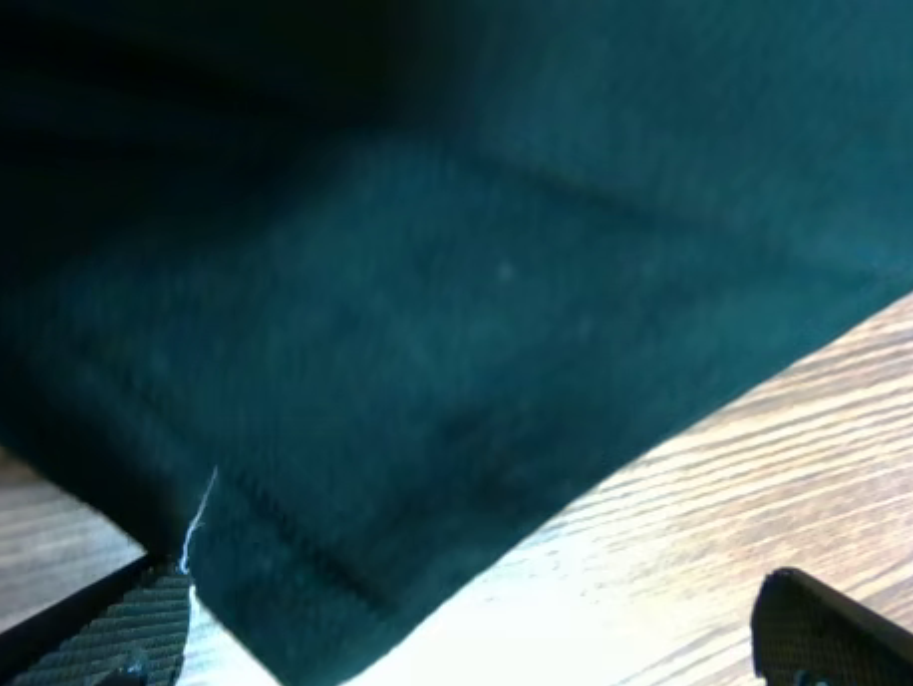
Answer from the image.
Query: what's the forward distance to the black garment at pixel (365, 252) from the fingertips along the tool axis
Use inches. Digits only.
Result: 0.9
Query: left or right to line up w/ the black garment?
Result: left
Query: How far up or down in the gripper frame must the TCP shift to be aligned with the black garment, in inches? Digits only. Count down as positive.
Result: -1.8
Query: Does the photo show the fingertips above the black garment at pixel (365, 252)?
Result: no
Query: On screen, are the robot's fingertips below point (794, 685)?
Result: no
